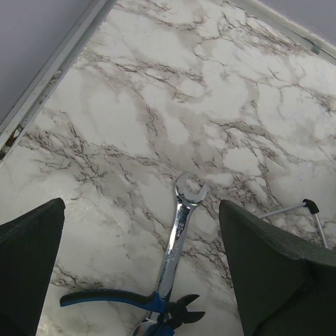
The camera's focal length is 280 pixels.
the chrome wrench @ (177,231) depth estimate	33.7 cm
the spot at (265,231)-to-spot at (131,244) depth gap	22.2 cm
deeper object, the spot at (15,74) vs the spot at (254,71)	the spot at (254,71)
